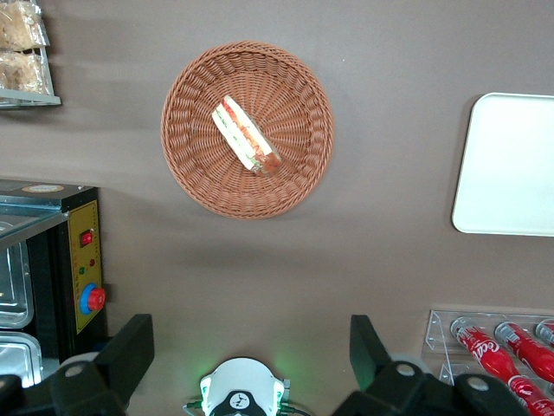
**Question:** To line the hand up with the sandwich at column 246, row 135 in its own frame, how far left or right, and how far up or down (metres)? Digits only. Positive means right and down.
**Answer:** (-0.037, -0.110)

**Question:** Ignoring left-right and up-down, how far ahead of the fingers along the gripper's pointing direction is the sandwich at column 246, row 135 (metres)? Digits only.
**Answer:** 0.385

